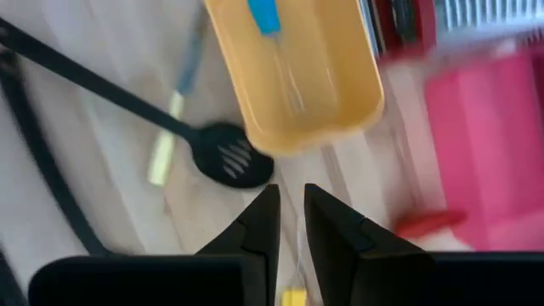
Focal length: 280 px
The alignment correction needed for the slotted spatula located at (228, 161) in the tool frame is 62 mm left and 73 mm down.
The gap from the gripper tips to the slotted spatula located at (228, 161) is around 232 mm.
